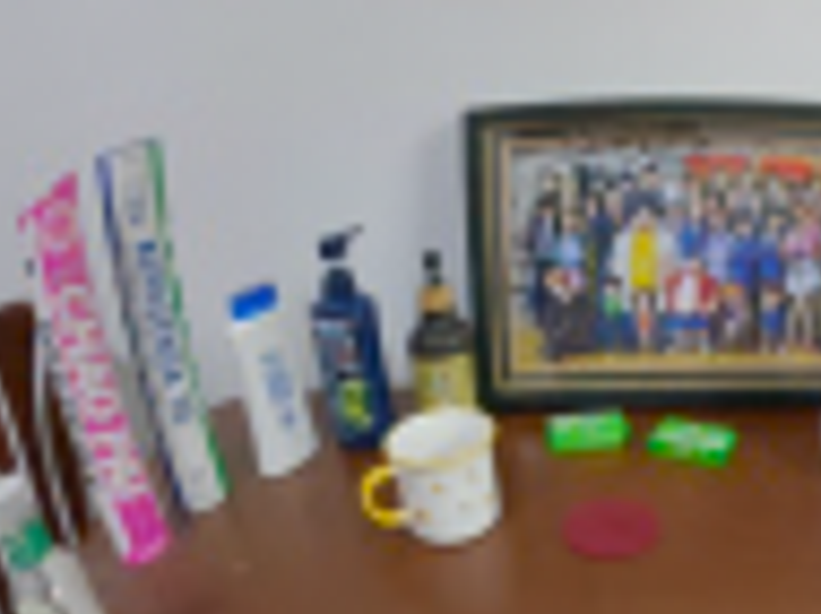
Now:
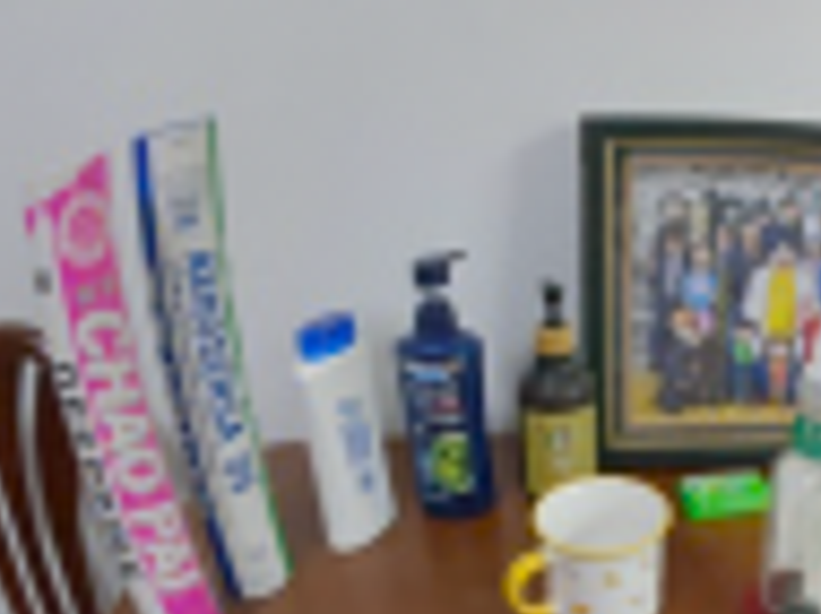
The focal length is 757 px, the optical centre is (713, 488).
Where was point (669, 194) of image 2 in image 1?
[544, 170]
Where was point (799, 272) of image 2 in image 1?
[660, 232]
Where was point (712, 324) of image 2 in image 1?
[583, 281]
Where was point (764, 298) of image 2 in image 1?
[628, 257]
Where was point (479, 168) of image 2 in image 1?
[391, 158]
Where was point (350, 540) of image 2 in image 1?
[276, 467]
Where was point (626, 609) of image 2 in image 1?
[457, 515]
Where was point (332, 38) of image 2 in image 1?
[272, 58]
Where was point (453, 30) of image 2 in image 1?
[365, 44]
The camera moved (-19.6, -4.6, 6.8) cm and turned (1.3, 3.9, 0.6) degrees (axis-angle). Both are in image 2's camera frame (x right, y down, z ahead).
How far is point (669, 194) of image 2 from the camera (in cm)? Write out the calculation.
Same point in image 1: (544, 170)
Lens distortion: too large to triangulate
Depth by eye: about 67.2 cm
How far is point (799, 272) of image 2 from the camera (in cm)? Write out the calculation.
Same point in image 1: (660, 232)
Lens distortion: too large to triangulate
Depth by eye: about 71.2 cm
